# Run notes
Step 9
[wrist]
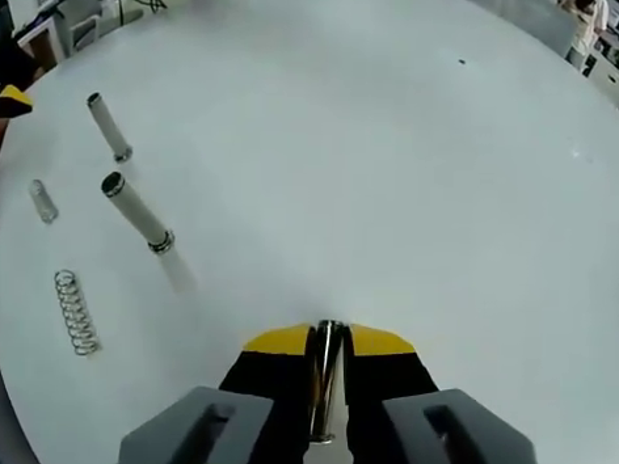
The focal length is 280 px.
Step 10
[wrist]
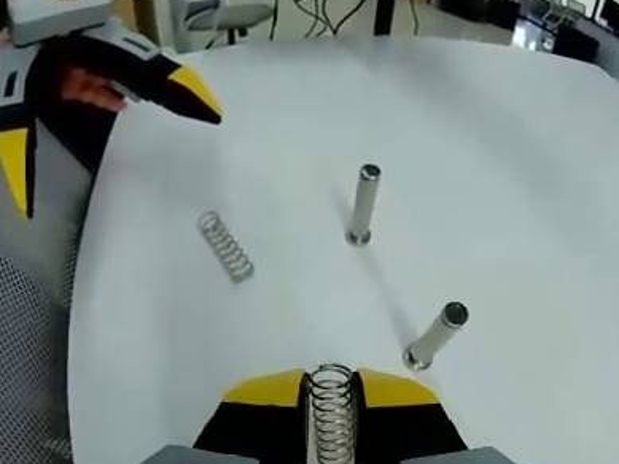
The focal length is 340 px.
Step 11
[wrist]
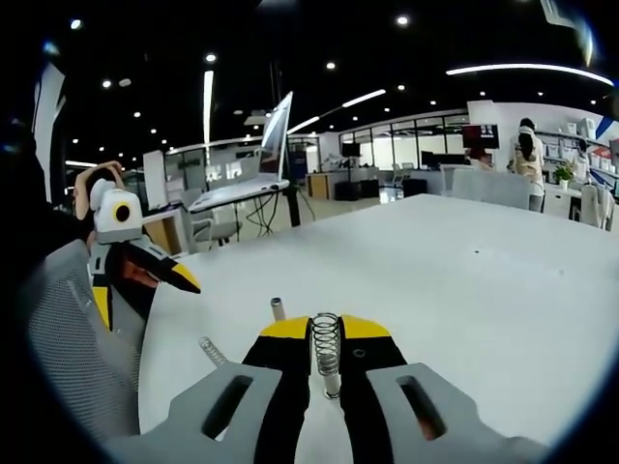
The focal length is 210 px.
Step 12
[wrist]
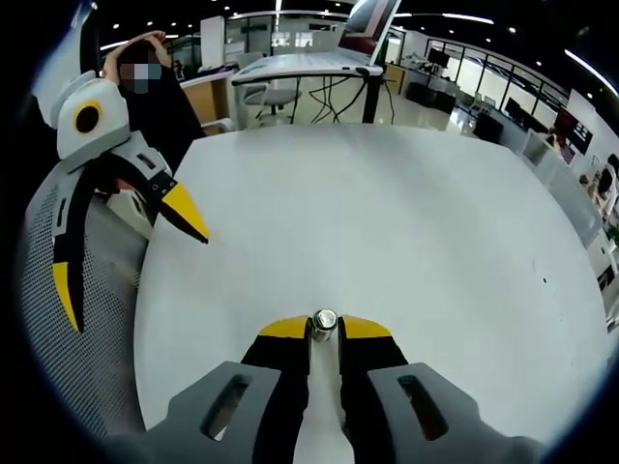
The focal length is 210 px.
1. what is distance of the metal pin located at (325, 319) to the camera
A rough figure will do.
Relative to the camera, the metal pin located at (325, 319) sits at a depth of 12 centimetres.
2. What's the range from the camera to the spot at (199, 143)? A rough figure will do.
In camera coordinates, the spot at (199, 143) has a depth of 36 centimetres.
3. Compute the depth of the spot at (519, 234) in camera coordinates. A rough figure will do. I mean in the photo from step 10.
In camera coordinates, the spot at (519, 234) has a depth of 23 centimetres.
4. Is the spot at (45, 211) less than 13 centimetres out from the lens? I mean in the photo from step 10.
no
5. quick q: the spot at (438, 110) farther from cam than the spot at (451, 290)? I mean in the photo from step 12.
yes
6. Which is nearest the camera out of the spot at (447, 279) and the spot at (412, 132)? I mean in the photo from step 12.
Of the spot at (412, 132) and the spot at (447, 279), the one nearer the lens is the spot at (447, 279).
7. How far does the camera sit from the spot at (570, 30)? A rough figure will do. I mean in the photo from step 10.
The camera sees the spot at (570, 30) at a depth of 282 centimetres.
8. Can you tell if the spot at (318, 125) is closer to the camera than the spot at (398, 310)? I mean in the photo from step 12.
no
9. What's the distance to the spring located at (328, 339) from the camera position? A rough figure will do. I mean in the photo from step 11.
The camera depth at the spring located at (328, 339) is 11 centimetres.
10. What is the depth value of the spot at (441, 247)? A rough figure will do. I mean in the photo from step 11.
The estimated depth of the spot at (441, 247) from the camera is 39 centimetres.
